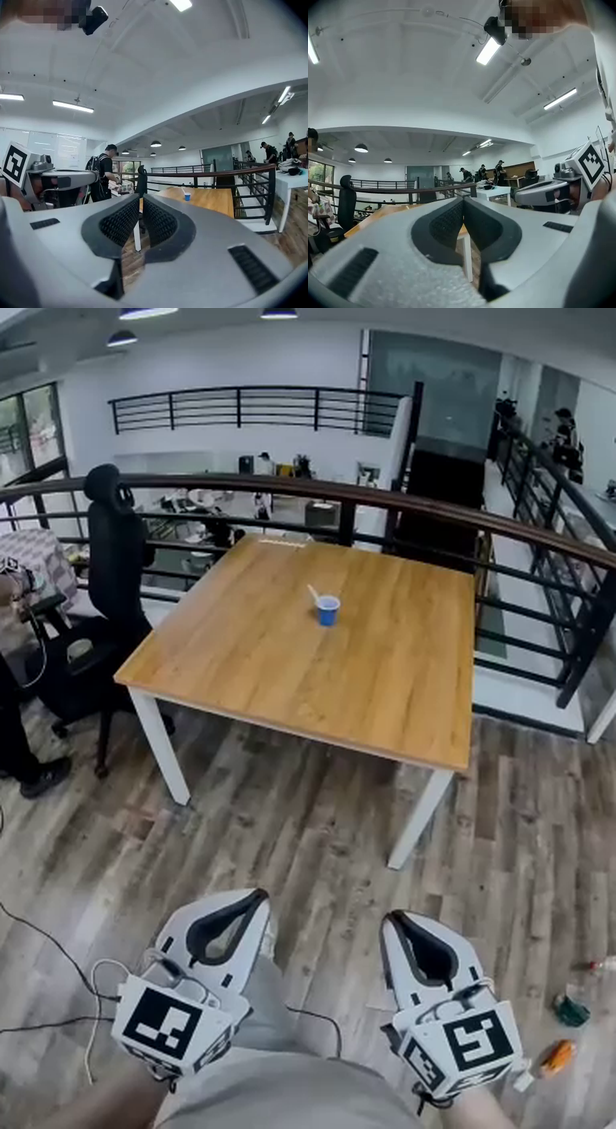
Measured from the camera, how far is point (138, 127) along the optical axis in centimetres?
269.9

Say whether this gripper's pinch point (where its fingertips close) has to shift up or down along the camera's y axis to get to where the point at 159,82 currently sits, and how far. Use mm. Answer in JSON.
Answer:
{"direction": "up", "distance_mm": 2100}

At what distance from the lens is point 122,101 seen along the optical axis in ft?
10.361

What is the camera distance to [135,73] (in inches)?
83.64

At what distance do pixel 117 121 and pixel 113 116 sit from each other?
1.341 ft

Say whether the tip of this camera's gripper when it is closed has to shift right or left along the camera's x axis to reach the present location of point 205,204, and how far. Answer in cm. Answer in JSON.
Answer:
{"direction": "right", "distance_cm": 54.9}

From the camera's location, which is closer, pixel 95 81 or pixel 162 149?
pixel 95 81

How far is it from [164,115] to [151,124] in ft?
1.441

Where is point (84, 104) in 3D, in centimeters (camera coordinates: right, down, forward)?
(-273.3, -200.5, 274.3)

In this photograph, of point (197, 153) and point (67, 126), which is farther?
point (197, 153)

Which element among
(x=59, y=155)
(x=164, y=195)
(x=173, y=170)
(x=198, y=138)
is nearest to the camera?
(x=164, y=195)

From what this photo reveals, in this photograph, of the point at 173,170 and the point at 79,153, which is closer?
the point at 79,153

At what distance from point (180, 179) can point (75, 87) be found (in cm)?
905.6

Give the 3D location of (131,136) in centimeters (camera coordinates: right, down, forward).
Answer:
(-74.9, -57.6, 294.0)

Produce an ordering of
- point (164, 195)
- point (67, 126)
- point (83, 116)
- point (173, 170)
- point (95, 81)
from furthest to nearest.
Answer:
point (173, 170)
point (83, 116)
point (67, 126)
point (95, 81)
point (164, 195)

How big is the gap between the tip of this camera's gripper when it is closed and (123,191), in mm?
2101

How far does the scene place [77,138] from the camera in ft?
9.190

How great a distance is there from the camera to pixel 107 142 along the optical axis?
3.762 metres

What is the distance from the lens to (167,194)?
4.202ft

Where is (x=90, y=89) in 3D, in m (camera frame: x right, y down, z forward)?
(-2.093, -2.210, 2.236)

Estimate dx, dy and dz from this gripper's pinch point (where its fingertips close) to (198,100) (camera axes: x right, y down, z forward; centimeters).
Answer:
(90.6, -107.9, 143.4)

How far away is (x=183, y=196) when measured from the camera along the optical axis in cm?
114.1

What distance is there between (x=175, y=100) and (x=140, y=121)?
3.989 feet

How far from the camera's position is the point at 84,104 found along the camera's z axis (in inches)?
109.51

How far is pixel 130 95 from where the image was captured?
2.939 m

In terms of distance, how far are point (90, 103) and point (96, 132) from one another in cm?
125.2

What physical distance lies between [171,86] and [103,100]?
2.519 meters
